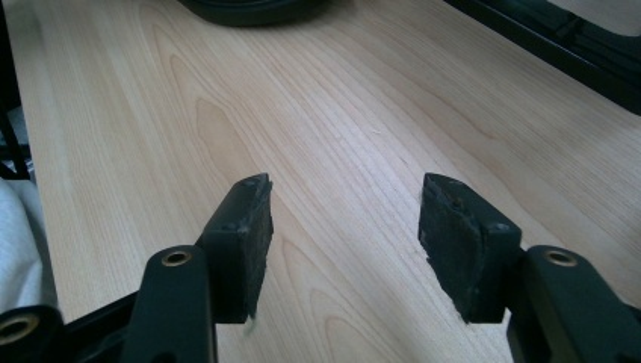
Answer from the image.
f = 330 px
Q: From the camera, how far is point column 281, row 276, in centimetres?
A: 17.1 centimetres
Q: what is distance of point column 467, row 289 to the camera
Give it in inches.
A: 2.9 inches
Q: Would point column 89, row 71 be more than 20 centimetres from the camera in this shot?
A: yes
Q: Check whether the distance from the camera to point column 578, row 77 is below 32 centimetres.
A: yes
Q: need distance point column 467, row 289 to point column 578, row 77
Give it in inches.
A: 7.3 inches
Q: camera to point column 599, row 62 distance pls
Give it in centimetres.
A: 18.0 centimetres
